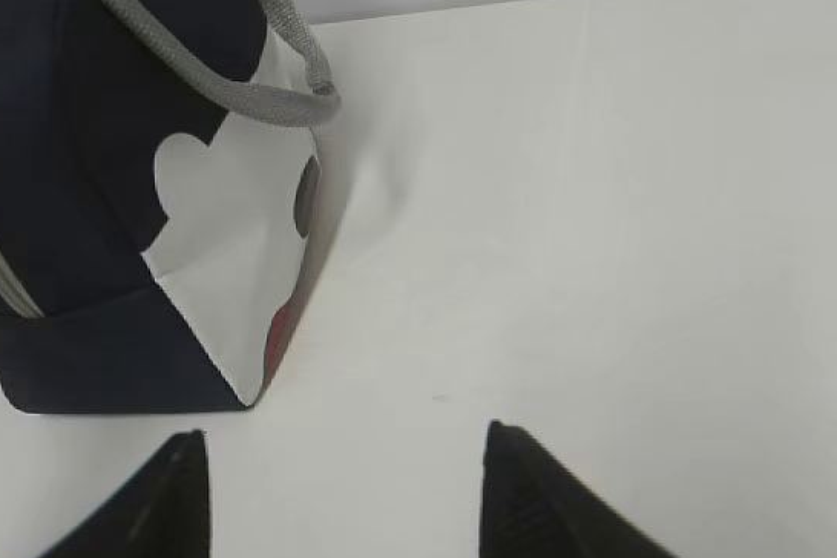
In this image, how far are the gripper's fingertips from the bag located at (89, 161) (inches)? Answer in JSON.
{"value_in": 8}
